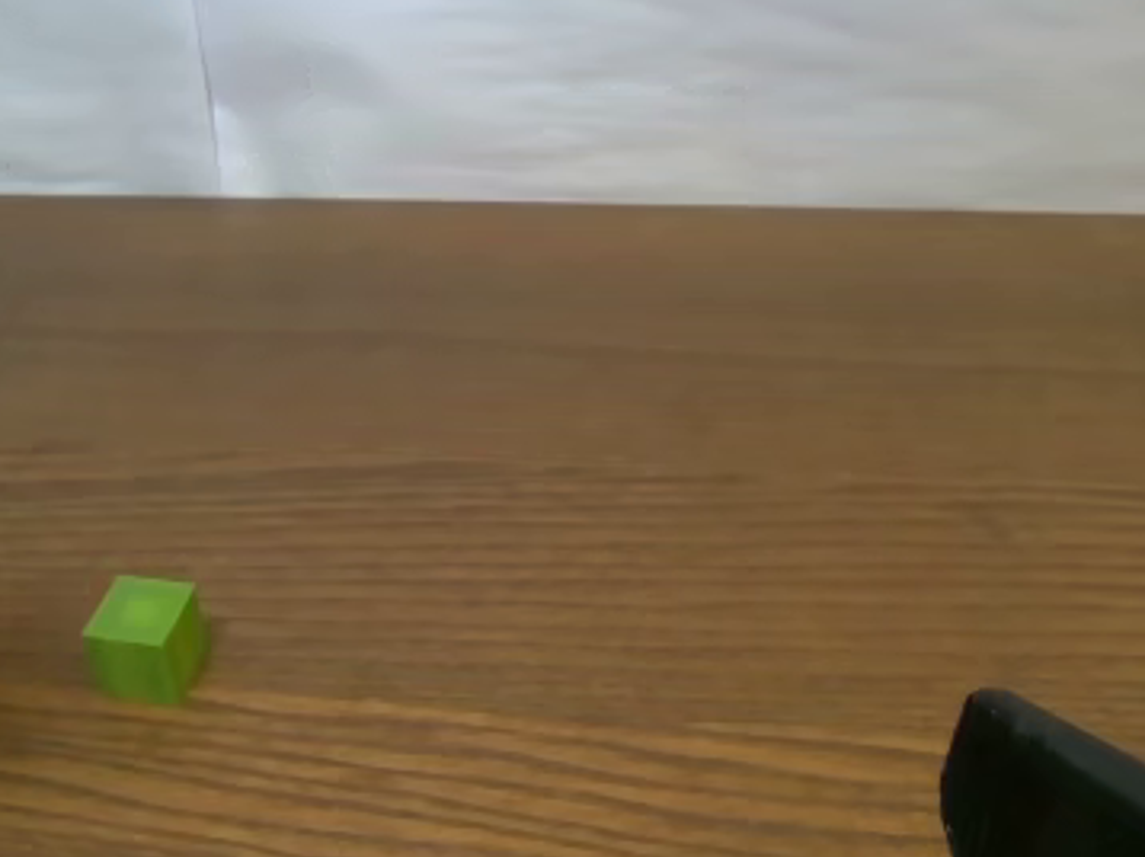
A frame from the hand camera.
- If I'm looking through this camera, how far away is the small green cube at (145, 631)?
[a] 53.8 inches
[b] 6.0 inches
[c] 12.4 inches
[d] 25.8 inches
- c
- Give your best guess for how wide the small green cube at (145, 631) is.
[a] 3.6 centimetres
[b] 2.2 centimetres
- a
